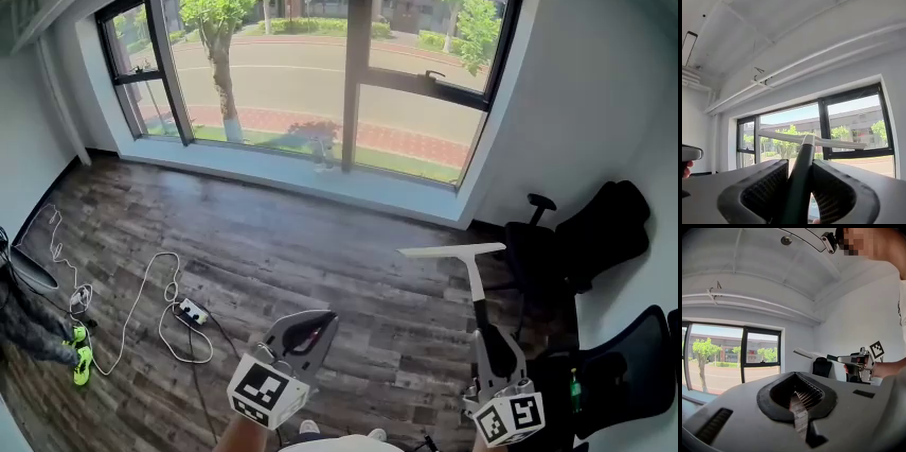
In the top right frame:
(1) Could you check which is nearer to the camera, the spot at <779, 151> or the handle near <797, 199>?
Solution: The handle near <797, 199>.
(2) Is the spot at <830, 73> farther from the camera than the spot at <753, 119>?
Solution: No.
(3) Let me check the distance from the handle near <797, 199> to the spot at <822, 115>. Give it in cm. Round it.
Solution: 173 cm.
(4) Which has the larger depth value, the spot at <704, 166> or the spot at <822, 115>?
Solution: The spot at <704, 166>.
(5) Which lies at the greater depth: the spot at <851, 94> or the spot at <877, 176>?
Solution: The spot at <851, 94>.
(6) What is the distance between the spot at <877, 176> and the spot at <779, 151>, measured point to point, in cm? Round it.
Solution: 240 cm.
